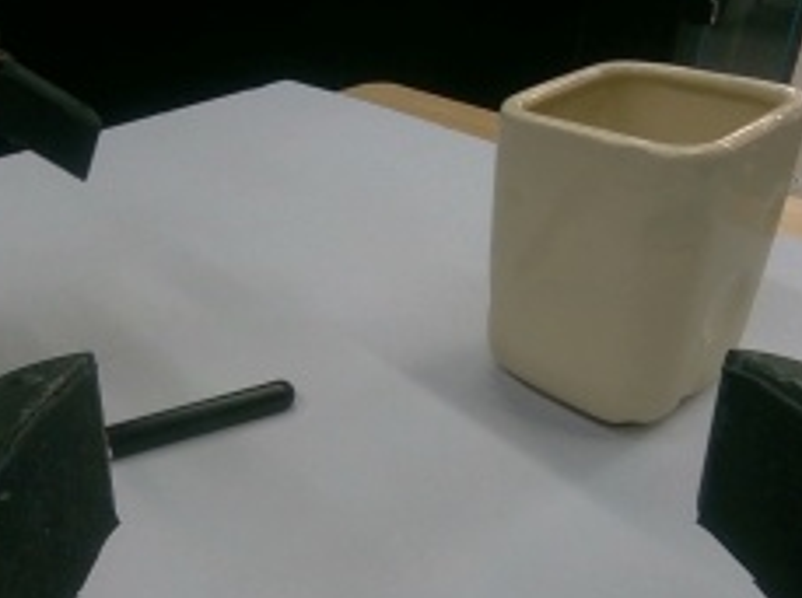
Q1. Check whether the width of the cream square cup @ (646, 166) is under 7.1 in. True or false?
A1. True

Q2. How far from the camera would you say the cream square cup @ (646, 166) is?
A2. 223 mm

